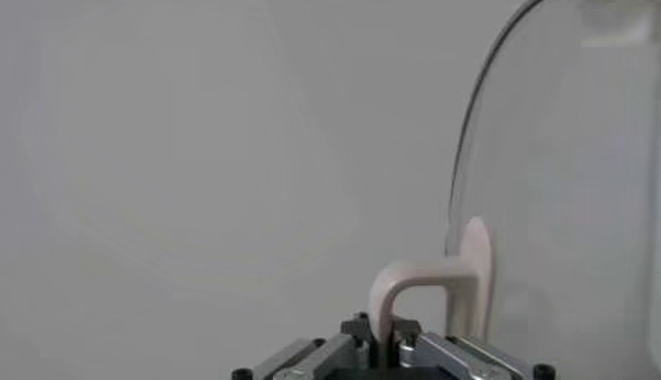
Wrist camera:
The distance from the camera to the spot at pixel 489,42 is 545 millimeters.
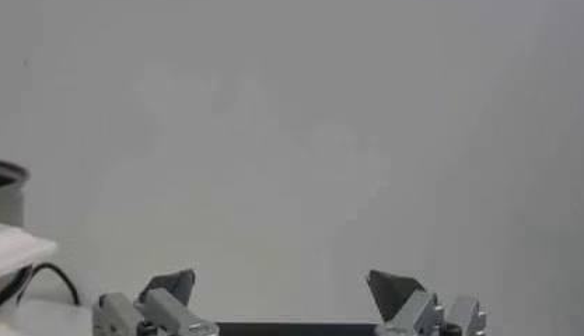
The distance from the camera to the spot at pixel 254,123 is 556 millimeters.
